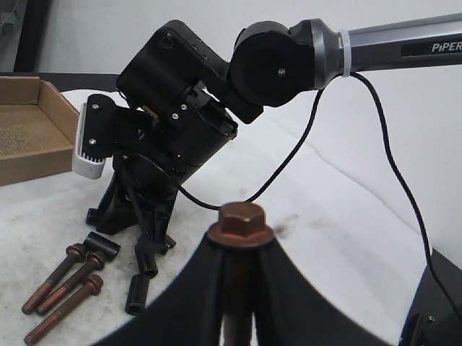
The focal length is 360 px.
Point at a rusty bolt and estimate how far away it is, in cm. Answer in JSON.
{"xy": [240, 223], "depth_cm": 10.3}
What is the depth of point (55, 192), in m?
0.406
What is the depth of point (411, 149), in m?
0.687
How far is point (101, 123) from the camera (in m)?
0.292
